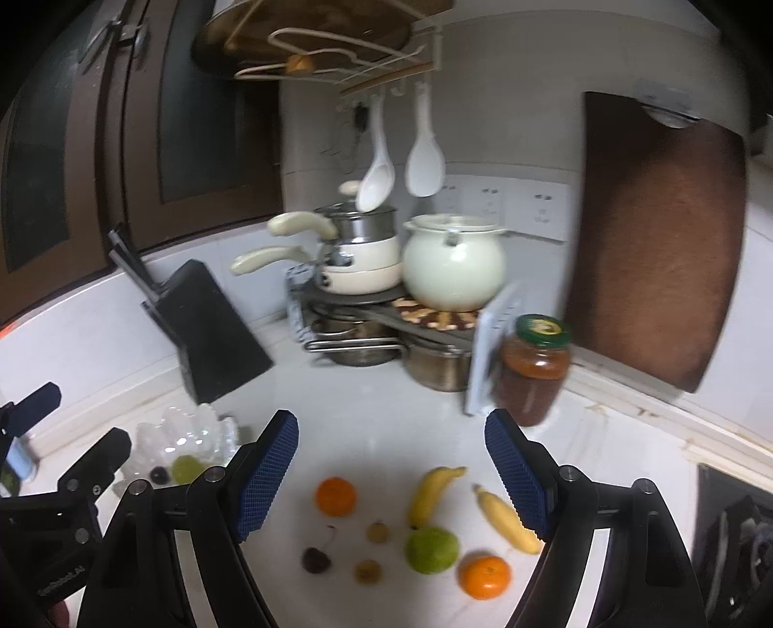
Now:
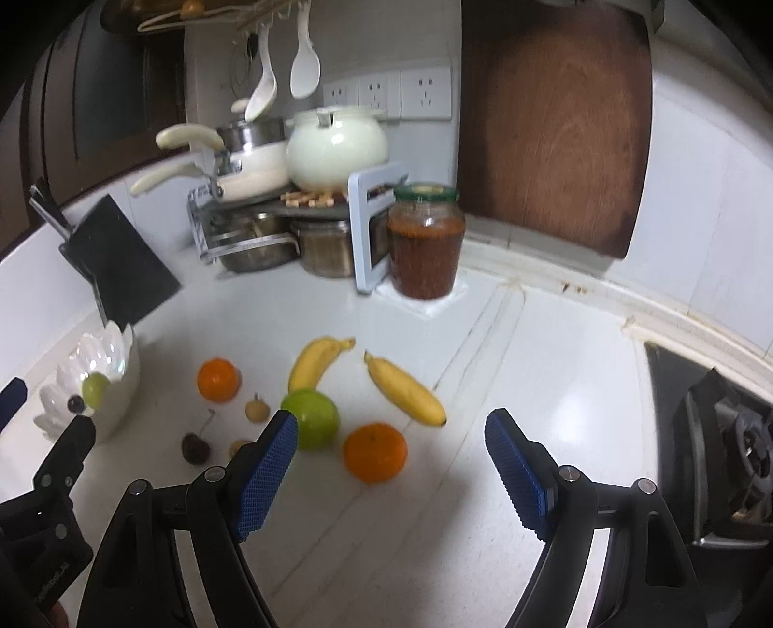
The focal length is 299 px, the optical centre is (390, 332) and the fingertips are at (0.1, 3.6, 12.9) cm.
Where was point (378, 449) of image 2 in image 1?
[491, 576]
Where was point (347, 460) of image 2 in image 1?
[459, 580]
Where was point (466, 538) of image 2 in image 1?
out of view
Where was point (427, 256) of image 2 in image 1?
[536, 393]
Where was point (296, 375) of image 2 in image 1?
[419, 508]
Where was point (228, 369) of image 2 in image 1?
[347, 489]
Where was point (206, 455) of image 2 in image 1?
[326, 567]
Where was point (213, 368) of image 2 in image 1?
[333, 487]
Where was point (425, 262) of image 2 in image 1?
[533, 397]
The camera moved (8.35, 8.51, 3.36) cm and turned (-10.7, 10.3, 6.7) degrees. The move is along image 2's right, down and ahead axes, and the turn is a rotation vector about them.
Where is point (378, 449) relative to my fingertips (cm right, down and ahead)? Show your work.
Same point in image 1: (491, 576)
Lens distortion: too large to triangulate
Depth ≈ 19.7 cm
Right of the camera ≈ -0.9 cm
Down from the camera ≈ 8.1 cm
Offset = (right, down, depth) − fingertips = (-0.9, 8.1, 19.7) − (0.1, 3.6, 12.9) = (-1.0, 4.5, 6.8) cm
Is that point where the fingertips would close? no
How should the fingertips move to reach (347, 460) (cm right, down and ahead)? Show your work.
Same point in image 1: (459, 580)
Lens distortion: too large to triangulate
Depth ≈ 20.2 cm
Right of the camera ≈ -3.2 cm
Down from the camera ≈ 9.3 cm
Offset = (right, down, depth) − fingertips = (-3.2, 9.3, 20.2) − (0.1, 3.6, 12.9) = (-3.3, 5.7, 7.3) cm
Is that point where the fingertips would close? no
